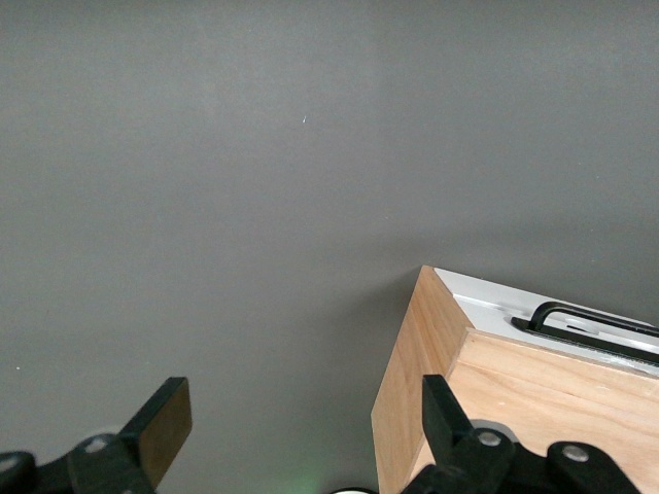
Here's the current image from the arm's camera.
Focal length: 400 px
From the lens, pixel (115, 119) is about 51.8 cm away.
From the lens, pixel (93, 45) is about 49.6 cm away.
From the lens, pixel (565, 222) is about 54.0 cm away.
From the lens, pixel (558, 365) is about 36.2 cm away.
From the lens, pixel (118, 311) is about 59.1 cm away.
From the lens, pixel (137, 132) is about 52.2 cm away.
